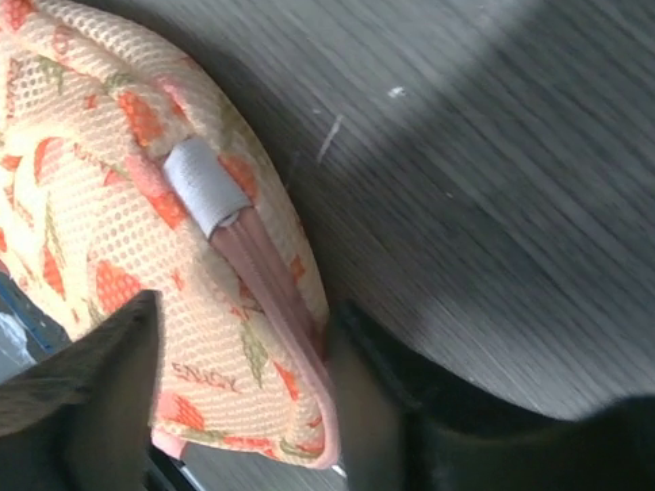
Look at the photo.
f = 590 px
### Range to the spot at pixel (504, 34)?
4.4 inches.

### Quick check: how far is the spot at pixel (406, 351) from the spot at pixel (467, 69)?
2.2 inches.

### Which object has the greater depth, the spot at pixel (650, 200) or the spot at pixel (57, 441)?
The spot at pixel (650, 200).

